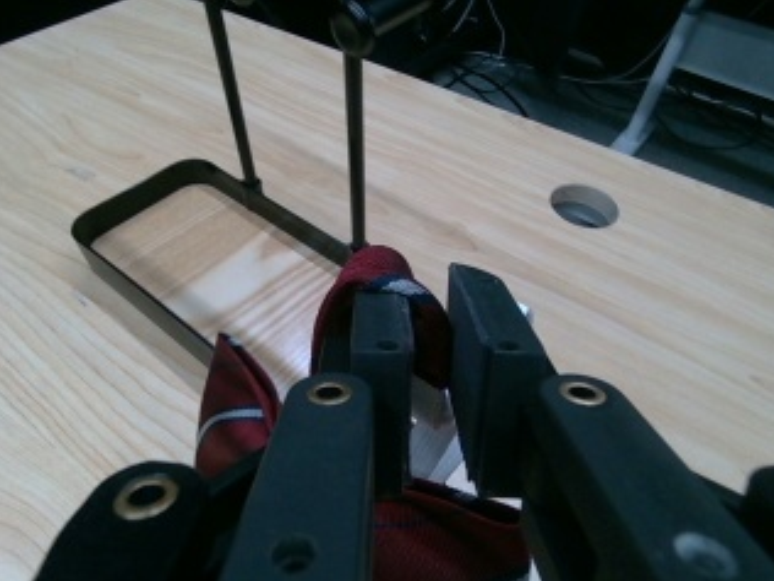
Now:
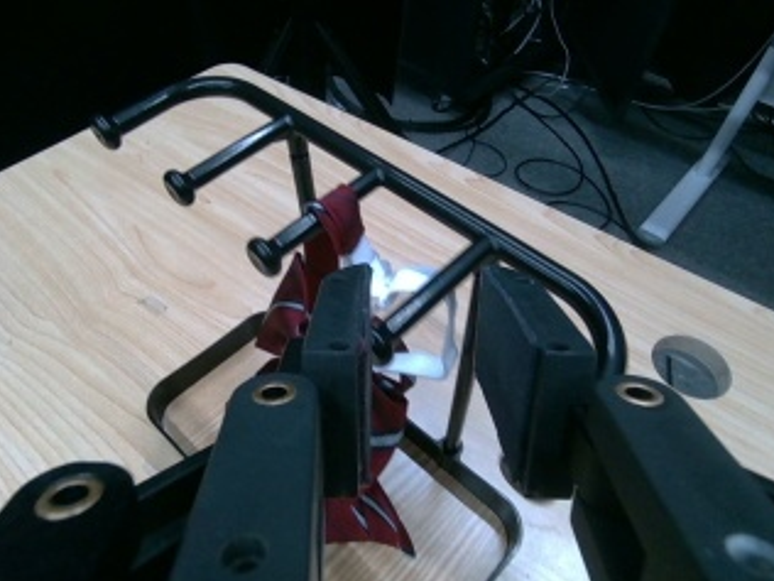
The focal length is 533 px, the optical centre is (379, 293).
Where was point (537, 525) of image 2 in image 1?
hidden
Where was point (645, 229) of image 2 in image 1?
hidden
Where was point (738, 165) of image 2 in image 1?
[663, 131]
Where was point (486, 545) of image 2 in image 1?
hidden
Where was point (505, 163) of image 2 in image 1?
hidden
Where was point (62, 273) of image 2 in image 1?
out of view
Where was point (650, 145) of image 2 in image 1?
[583, 116]
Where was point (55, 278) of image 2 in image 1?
out of view
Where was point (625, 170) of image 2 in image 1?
hidden
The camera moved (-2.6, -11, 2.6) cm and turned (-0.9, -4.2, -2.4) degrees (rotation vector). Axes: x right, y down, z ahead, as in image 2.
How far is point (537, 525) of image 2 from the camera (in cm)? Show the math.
Same point in image 1: hidden, so can't triangulate
Estimated depth ≈ 28.1 cm
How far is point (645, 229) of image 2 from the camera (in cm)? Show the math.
Same point in image 1: hidden, so can't triangulate
Estimated depth ≈ 131.1 cm
